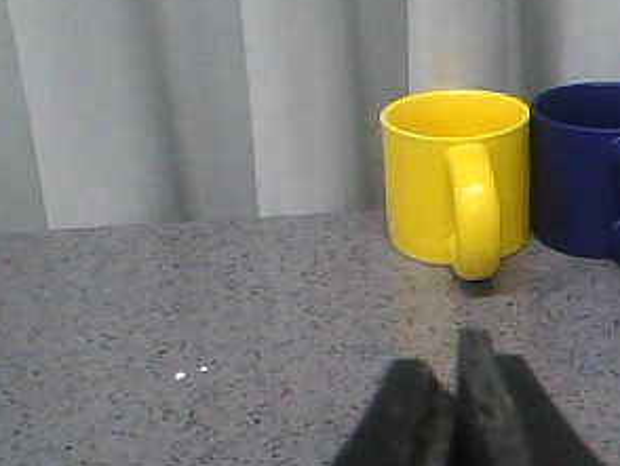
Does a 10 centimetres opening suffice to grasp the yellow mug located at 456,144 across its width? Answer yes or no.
yes
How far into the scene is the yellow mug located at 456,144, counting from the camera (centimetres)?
56.9
